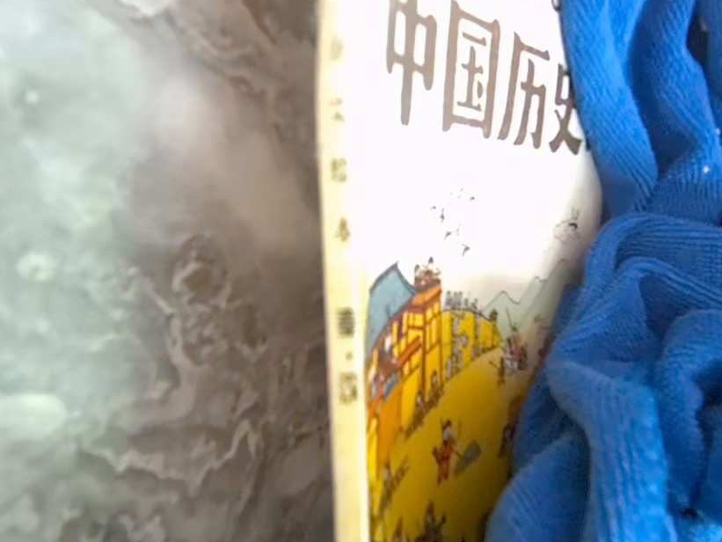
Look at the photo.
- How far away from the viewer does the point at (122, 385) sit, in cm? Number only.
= 7.1
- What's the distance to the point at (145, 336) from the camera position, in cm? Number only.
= 7.3
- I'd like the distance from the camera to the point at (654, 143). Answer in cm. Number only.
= 16.0
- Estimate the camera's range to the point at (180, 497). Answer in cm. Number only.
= 8.0
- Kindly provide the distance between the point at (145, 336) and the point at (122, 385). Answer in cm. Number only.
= 0.6
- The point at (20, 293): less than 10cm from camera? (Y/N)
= Y.
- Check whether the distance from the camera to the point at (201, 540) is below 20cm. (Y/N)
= Y.
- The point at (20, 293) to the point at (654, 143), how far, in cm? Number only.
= 15.5
